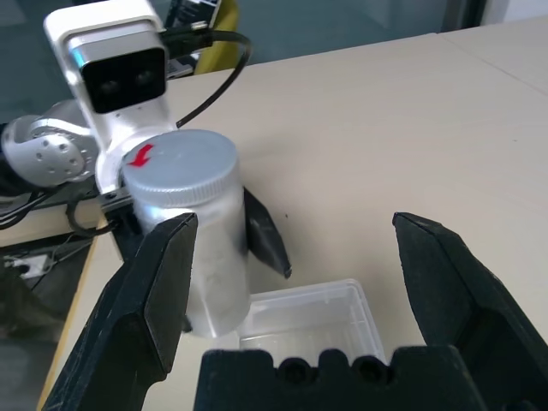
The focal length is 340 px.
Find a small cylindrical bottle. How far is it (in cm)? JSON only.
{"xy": [181, 171], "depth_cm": 14.6}
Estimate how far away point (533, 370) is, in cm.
6.6
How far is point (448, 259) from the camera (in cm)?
9.1
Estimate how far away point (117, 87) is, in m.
0.178
